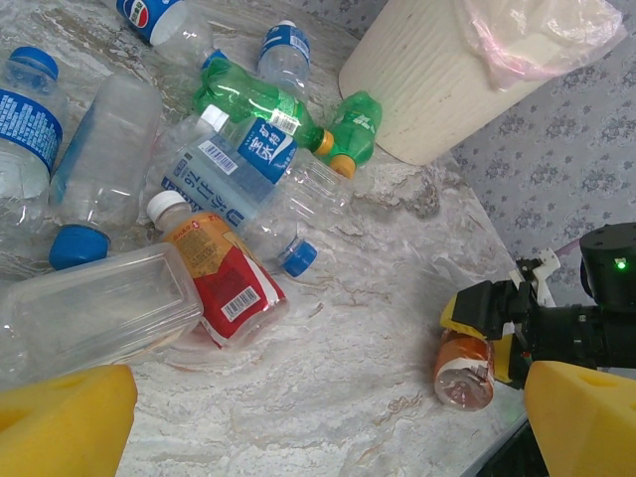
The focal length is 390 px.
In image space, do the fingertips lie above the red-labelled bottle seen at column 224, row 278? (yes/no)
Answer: no
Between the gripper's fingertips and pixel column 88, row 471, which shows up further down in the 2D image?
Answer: pixel column 88, row 471
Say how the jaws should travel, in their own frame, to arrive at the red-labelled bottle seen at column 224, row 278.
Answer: 7.0 cm left, then 6.6 cm down, then 15.7 cm forward
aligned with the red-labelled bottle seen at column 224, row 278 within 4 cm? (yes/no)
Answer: no
